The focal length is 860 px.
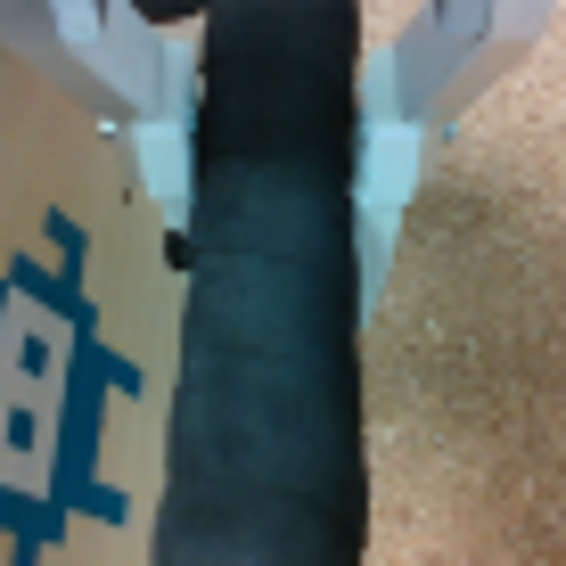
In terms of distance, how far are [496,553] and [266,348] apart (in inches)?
5.45

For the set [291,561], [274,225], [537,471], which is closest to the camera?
[291,561]

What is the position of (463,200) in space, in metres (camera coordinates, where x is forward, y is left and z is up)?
(0.277, -0.058, 0.027)

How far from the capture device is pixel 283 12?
0.512 feet

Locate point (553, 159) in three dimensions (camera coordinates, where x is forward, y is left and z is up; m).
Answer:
(0.273, -0.086, 0.039)

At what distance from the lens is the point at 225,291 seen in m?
0.135

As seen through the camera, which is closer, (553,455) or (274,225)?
(274,225)

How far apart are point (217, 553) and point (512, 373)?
0.157 m

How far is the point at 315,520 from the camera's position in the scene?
0.389 ft

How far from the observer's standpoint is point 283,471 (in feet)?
0.394

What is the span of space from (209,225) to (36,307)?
3.1 cm

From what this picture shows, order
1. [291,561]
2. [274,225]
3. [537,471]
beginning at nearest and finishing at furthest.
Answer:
[291,561] < [274,225] < [537,471]

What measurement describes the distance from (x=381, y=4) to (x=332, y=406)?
22.0 centimetres

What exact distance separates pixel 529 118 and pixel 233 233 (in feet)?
0.565

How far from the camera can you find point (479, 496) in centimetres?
24.3

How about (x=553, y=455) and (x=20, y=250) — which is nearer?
(x=20, y=250)

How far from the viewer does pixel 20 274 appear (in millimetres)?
128

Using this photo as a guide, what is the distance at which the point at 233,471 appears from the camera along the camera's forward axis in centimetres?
12.1

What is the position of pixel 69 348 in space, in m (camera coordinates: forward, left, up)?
(0.137, 0.034, -0.010)

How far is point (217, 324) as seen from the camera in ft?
0.436

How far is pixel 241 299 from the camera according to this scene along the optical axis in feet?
0.437

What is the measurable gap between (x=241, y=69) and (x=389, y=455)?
0.141 metres

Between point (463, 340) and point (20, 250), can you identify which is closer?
point (20, 250)
